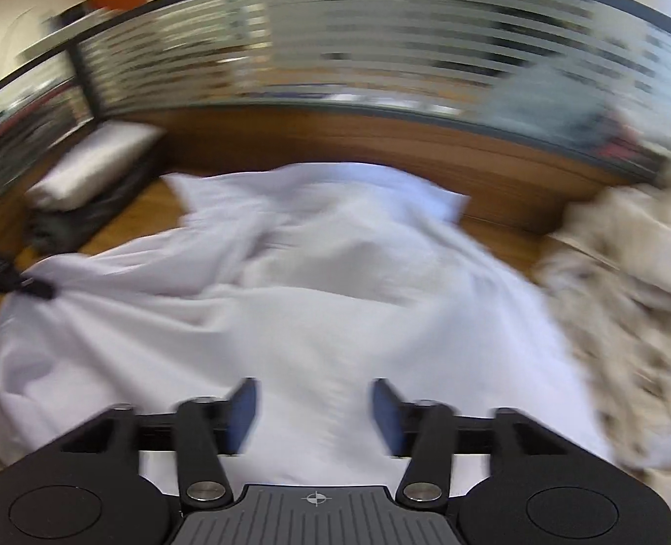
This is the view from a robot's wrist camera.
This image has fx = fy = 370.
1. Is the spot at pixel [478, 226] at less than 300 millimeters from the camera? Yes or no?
no
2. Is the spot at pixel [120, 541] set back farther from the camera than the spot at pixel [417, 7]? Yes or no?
no
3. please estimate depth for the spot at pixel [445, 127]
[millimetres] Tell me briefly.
Estimated at 448 millimeters.
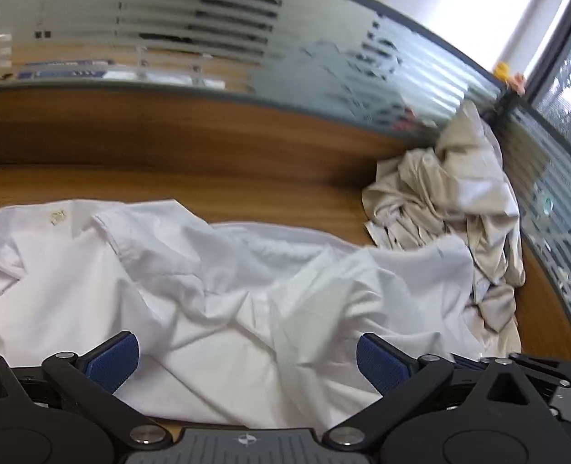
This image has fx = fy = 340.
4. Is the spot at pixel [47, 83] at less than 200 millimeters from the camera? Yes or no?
no
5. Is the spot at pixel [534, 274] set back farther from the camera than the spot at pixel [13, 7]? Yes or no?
yes
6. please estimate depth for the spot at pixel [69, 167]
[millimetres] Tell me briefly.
Estimated at 443 millimeters.
